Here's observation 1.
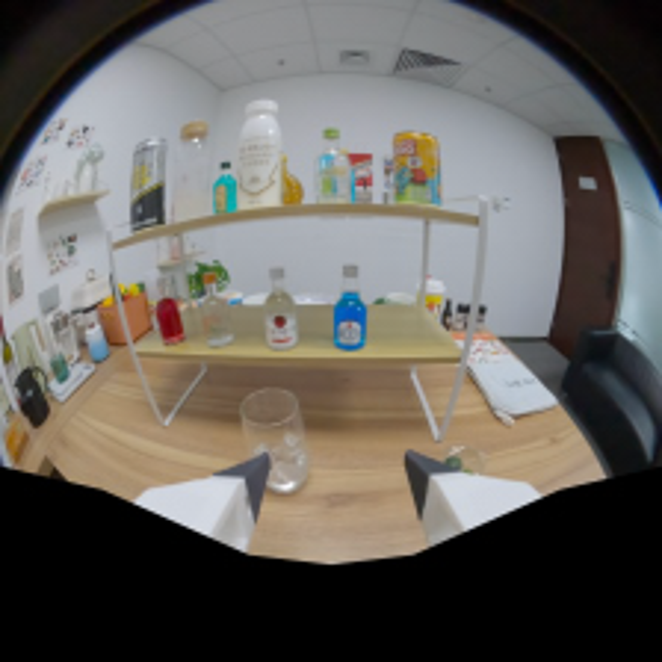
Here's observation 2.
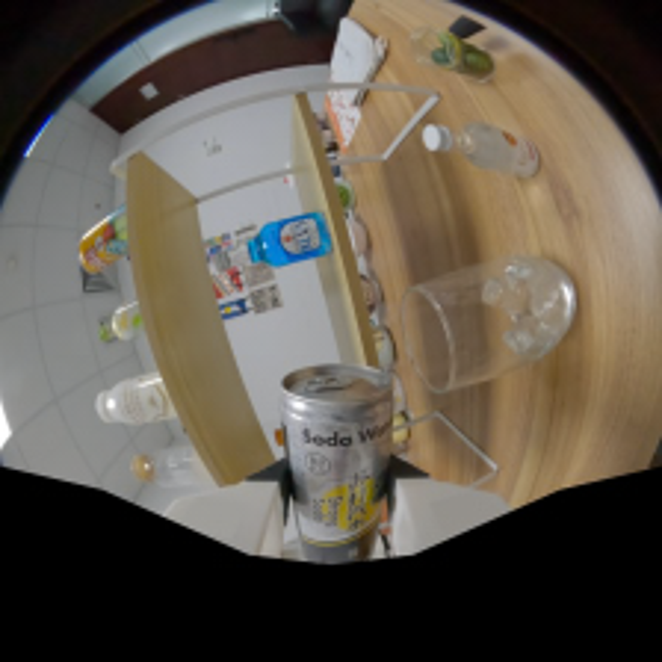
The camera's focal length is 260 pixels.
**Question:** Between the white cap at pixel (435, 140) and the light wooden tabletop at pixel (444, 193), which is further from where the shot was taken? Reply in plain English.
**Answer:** Of the light wooden tabletop at pixel (444, 193) and the white cap at pixel (435, 140), the one with the larger depth is the light wooden tabletop.

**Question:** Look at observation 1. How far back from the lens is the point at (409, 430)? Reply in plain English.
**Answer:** The range from the camera to the point at (409, 430) is 392 mm.

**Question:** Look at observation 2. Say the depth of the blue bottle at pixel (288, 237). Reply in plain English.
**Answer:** The blue bottle at pixel (288, 237) lies at roughly 191 mm from the camera.

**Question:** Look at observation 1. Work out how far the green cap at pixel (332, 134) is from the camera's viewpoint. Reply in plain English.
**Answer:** The camera is separated from the green cap at pixel (332, 134) by 224 mm.

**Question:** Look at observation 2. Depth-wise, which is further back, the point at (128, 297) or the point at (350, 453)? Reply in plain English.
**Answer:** Of the point at (128, 297) and the point at (350, 453), the one sitting further away is the point at (128, 297).

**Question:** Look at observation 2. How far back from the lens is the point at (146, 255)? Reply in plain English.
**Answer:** The point at (146, 255) lies at roughly 176 mm from the camera.

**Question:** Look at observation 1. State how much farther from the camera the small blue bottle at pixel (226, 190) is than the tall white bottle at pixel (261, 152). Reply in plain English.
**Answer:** Subtracting the depth of the tall white bottle at pixel (261, 152) from that of the small blue bottle at pixel (226, 190) gives 115 mm.

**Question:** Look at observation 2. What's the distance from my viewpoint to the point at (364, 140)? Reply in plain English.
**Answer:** The z-distance from the camera to the point at (364, 140) is 396 mm.

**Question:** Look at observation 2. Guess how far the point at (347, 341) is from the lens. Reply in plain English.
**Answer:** The estimated depth of the point at (347, 341) from the camera is 276 mm.

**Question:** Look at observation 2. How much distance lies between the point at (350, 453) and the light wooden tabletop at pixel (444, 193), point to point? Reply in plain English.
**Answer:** A string stretched from the point at (350, 453) to the light wooden tabletop at pixel (444, 193) would measure 297 mm.

